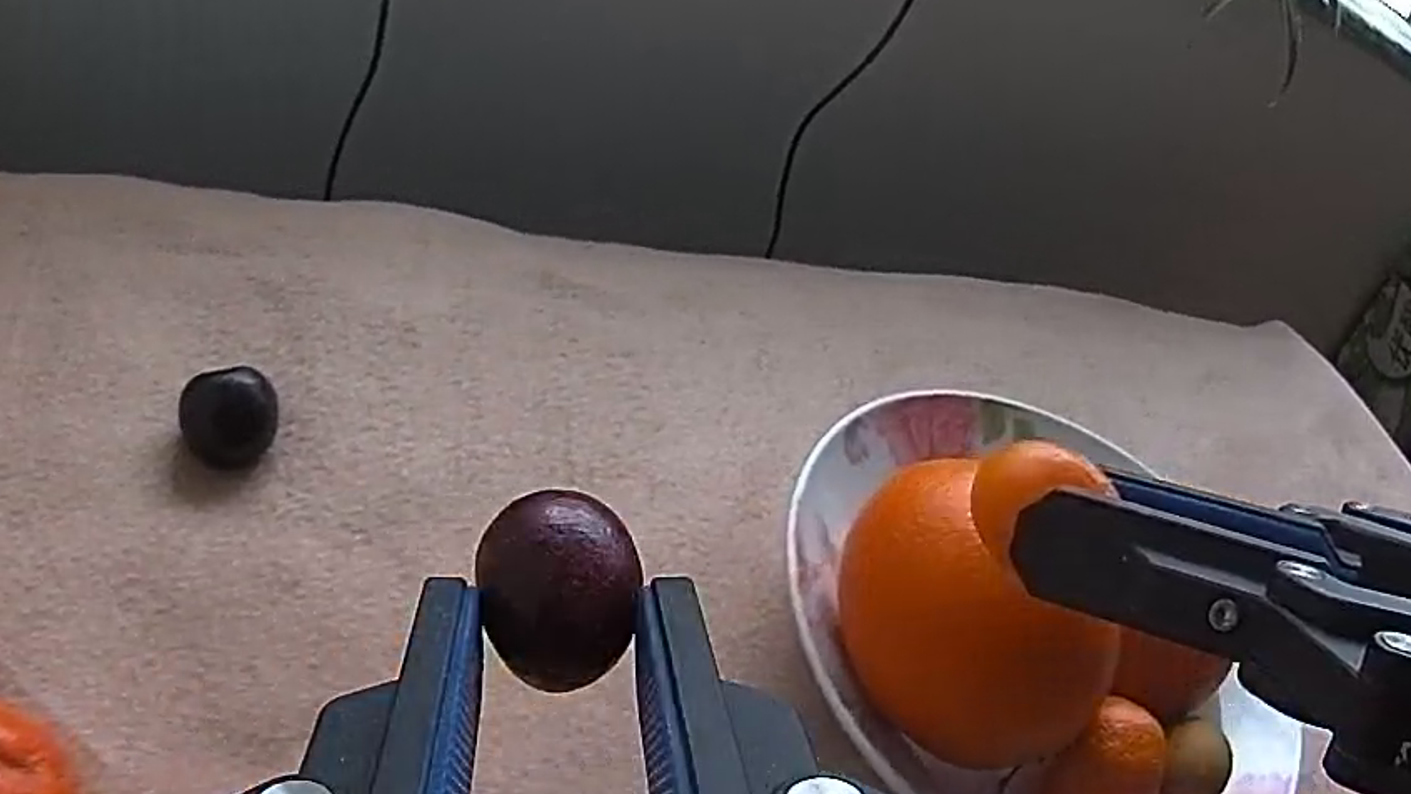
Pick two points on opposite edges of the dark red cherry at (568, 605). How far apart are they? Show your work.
True size ~ 2.4 cm
Edge pixels: (515, 499), (603, 674)
Size in pixels = sqrt((603 - 515)**2 + (674 - 499)**2) = 196 px
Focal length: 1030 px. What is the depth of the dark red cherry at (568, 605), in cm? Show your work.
Depth = focal length * true size / size in pixels = 1030 * 2.4 / 196 = 12.6 cm
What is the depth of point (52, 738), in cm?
17.4
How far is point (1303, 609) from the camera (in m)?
0.110
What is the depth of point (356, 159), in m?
0.499
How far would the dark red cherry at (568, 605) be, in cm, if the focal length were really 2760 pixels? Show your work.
Depth = focal length * true size / size in pixels = 2760 * 2.4 / 196 = 33.8 cm
